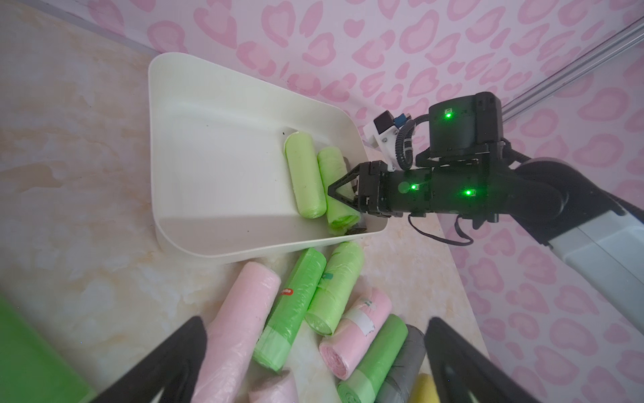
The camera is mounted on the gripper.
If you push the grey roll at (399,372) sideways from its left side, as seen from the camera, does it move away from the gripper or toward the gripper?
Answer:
away from the gripper
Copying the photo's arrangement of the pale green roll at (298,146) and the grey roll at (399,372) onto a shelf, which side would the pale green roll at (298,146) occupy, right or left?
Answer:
left
